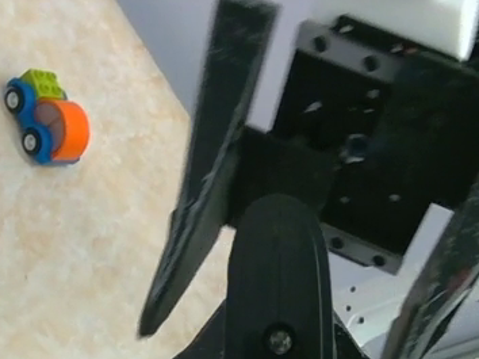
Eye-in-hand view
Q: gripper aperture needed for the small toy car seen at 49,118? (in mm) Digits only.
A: 63
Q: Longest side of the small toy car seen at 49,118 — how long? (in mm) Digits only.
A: 104
